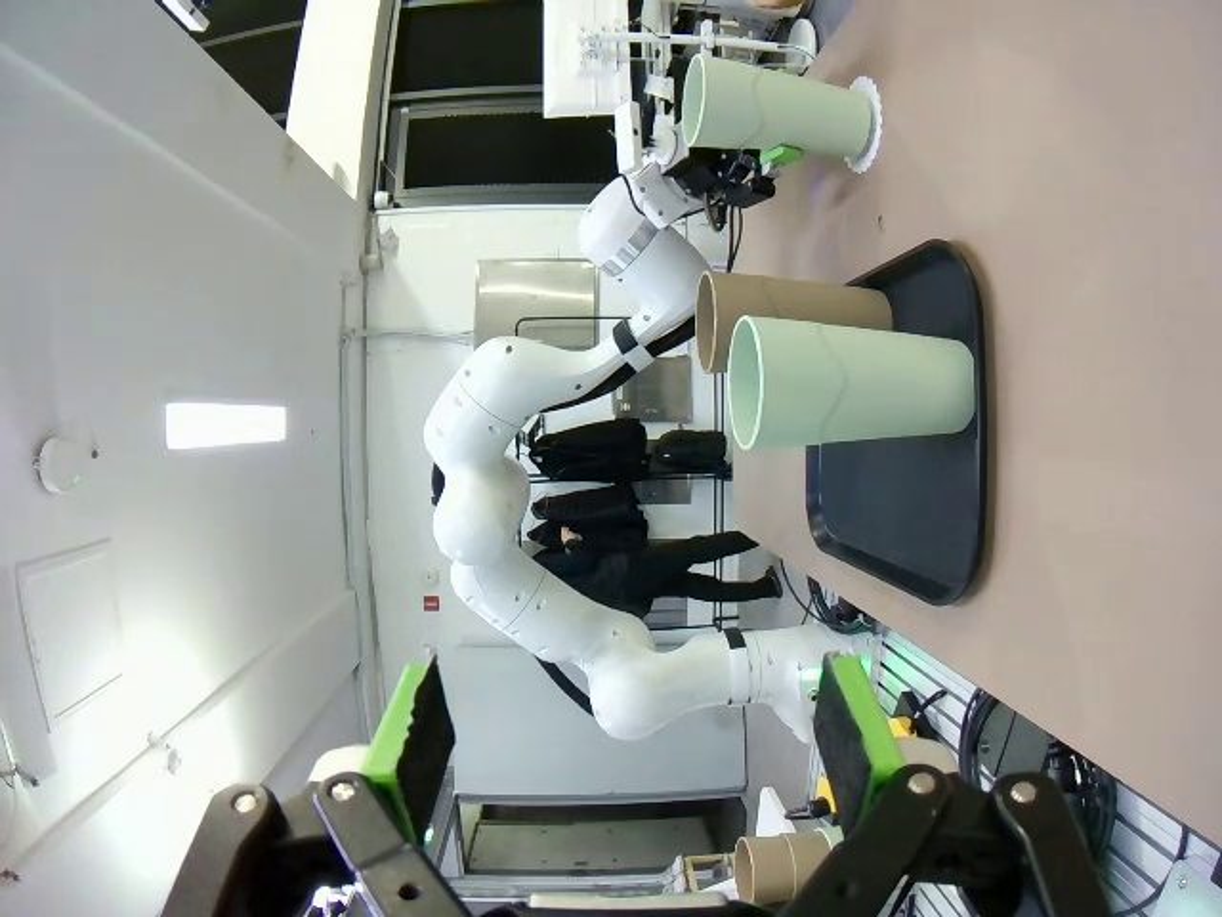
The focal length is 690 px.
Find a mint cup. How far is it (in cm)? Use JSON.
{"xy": [812, 383], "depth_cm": 39.8}
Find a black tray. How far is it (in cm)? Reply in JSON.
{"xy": [892, 505], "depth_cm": 55.4}
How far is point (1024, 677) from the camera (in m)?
0.362
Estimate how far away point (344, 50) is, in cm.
370.1
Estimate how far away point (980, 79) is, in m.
0.362
